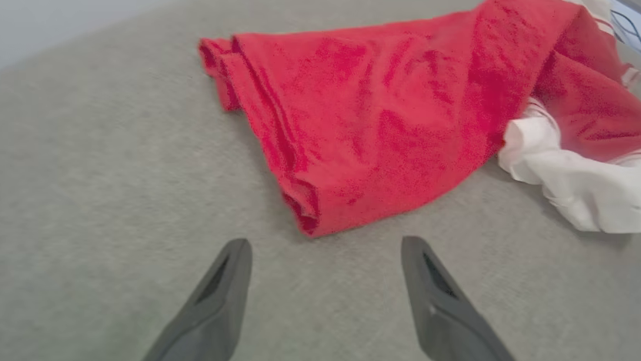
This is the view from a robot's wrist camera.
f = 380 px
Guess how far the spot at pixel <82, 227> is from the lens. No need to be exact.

around 0.18 m

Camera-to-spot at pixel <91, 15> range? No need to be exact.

around 0.45 m

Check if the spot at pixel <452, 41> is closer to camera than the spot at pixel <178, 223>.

no

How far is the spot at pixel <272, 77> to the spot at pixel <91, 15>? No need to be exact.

around 0.34 m

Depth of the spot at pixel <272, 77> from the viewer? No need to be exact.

around 0.23 m

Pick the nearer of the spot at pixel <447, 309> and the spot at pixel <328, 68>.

the spot at pixel <447, 309>

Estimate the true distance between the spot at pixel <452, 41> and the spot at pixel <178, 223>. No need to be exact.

around 0.20 m

